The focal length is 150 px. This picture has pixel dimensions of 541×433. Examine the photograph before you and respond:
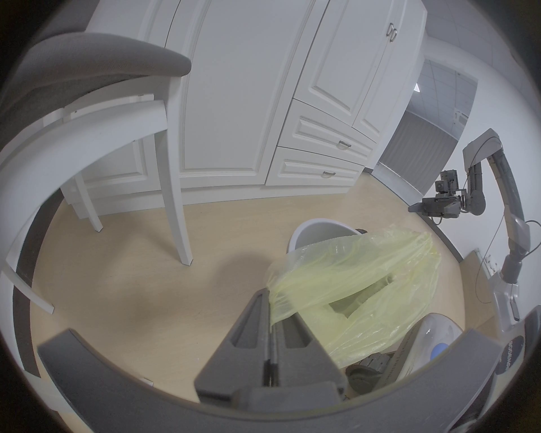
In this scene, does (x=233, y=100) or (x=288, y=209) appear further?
(x=288, y=209)

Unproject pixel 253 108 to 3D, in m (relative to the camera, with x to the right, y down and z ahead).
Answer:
(-0.052, -0.335, 0.389)

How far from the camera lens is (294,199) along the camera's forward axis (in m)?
0.790

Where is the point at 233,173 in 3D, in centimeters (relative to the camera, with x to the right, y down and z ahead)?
(-14.0, -16.5, 53.0)

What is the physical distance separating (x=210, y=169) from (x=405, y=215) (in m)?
1.961

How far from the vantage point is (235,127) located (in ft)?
1.347

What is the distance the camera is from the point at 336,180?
2.884 feet

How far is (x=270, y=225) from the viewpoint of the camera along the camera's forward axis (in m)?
0.591

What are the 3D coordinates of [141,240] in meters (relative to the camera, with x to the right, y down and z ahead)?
(-0.409, 0.076, 0.364)

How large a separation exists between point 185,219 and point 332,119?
2.359 feet

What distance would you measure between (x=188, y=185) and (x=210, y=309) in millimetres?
403

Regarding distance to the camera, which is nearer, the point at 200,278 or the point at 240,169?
the point at 200,278

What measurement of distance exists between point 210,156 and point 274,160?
0.250 metres

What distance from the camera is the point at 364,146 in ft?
2.493

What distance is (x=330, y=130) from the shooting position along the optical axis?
573mm

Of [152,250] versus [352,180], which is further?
[352,180]

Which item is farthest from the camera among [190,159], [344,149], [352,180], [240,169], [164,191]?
[352,180]

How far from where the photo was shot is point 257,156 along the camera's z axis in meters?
0.522

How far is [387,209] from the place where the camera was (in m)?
1.191

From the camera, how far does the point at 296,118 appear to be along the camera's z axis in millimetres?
467

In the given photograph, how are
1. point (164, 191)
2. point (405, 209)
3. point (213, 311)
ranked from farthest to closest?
1. point (405, 209)
2. point (213, 311)
3. point (164, 191)

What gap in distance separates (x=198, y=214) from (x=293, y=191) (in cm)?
49.0

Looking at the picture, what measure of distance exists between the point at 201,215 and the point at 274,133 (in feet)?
1.319
